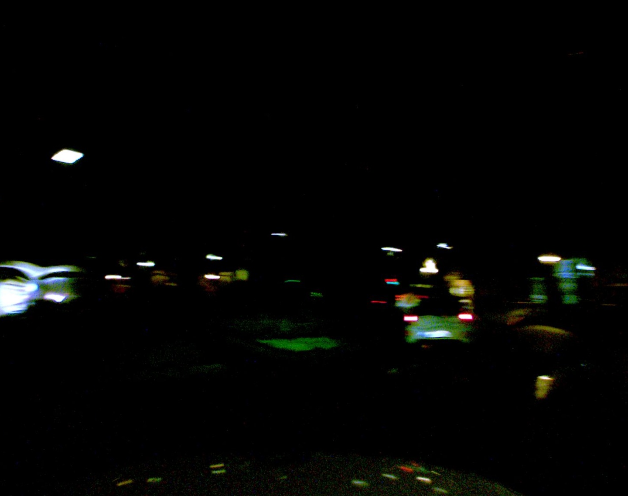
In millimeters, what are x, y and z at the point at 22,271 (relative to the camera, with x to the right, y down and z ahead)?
(-14473, 1086, 19579)

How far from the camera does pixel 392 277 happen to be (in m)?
41.1

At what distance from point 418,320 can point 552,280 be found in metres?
23.2

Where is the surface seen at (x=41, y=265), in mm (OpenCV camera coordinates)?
(-14045, 837, 20386)

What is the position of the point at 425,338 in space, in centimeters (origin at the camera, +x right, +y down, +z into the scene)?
(282, 232, 1111)

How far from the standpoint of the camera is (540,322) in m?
22.4

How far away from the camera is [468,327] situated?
10.8 metres

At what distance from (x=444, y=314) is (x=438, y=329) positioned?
0.41m

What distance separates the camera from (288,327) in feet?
41.1

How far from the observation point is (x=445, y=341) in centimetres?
1086

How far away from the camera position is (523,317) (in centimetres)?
2487

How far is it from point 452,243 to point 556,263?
36.1 ft

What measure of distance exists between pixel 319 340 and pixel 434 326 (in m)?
2.99

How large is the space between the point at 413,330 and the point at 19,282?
18869 millimetres

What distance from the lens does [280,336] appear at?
1213cm

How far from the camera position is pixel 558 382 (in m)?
7.52

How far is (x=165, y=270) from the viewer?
59.0m
